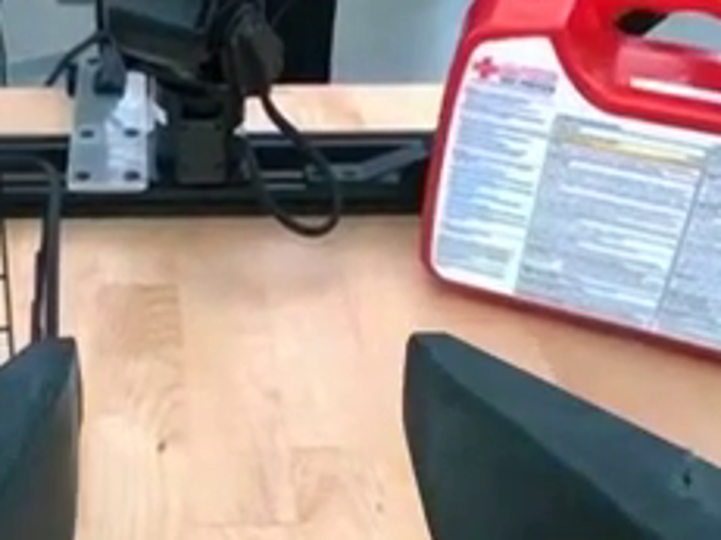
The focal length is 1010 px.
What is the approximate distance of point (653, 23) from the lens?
57.5 centimetres

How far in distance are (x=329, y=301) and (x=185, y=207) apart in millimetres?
117

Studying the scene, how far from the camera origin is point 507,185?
55.1 centimetres

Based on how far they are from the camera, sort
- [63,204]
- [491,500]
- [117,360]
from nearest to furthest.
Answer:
[491,500] → [117,360] → [63,204]

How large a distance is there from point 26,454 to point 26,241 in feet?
1.757

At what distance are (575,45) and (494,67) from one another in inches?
1.52

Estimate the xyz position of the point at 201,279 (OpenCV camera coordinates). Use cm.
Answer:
(-9.2, 0.5, 57.5)

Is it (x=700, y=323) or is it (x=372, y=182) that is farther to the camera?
(x=372, y=182)

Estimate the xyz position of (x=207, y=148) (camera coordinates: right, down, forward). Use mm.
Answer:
(-95, -75, 619)

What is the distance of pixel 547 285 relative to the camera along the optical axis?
574 mm

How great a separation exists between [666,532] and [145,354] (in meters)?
0.468

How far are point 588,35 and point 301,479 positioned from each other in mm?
258

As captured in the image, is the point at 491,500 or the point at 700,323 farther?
the point at 700,323

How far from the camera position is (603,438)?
85 mm

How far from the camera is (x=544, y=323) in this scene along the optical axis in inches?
23.03

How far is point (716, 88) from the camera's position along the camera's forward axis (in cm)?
53.5

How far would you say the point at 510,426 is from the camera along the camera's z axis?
0.285 ft

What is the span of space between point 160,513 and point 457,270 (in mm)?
226

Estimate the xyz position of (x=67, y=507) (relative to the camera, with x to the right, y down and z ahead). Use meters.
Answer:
(-0.027, 0.022, 0.092)

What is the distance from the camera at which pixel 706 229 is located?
0.535 metres

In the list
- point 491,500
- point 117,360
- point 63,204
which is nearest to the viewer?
point 491,500

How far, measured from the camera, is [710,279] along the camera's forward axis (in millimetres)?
548
